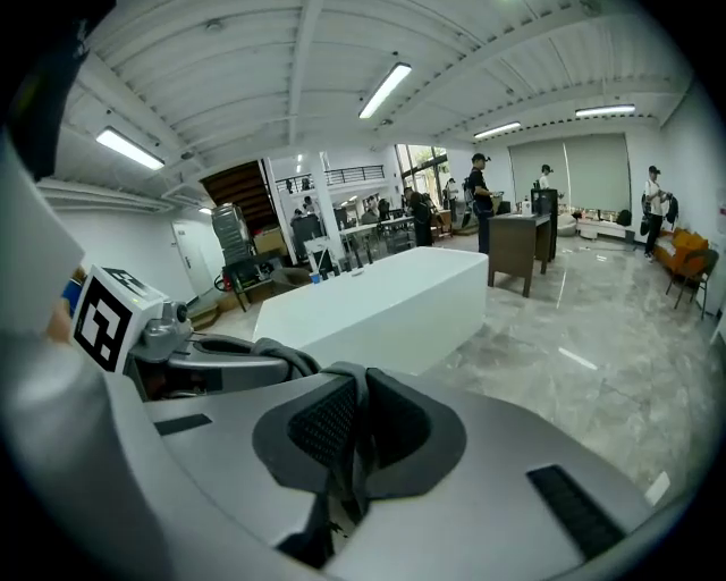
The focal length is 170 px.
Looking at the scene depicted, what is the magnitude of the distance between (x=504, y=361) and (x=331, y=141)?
13.902 ft

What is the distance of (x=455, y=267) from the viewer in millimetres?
975

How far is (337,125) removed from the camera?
262.6 cm

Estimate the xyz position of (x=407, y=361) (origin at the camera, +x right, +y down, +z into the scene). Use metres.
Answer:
(0.237, 0.420, 0.882)

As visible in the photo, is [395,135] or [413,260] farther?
[395,135]

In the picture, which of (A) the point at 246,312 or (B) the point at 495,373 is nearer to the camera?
(B) the point at 495,373

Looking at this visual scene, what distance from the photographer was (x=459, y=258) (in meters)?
1.11

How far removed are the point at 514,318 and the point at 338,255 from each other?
122.98 inches

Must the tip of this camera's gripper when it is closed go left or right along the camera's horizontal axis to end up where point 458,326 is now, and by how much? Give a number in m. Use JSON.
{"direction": "right", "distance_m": 0.618}

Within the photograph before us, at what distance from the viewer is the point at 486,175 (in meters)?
3.93

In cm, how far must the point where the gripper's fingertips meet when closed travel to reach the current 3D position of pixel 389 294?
75.3

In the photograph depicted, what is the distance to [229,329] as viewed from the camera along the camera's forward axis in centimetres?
234.4

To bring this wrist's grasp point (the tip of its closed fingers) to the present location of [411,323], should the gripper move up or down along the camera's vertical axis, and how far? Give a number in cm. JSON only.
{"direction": "down", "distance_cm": 13.9}

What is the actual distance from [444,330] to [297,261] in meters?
3.54

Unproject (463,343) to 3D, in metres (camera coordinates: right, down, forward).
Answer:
(0.709, 0.421, 1.103)

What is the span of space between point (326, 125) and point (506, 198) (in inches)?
190.18

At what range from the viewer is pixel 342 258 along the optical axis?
356.5 centimetres

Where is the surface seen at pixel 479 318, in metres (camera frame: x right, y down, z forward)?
(0.848, 0.249, 1.126)

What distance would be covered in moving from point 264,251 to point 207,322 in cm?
184.0

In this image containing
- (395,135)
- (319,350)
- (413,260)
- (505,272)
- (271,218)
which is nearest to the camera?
(319,350)

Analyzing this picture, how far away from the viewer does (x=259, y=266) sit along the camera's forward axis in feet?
10.02

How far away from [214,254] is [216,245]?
1.195ft

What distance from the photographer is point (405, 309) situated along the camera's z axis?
2.547ft

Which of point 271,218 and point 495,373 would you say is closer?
point 495,373

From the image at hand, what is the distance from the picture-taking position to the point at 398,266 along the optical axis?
1.24 metres

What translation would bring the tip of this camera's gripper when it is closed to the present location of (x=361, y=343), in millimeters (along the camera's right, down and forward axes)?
(-6, 197, 606)

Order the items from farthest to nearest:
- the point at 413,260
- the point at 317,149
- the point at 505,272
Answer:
1. the point at 317,149
2. the point at 505,272
3. the point at 413,260
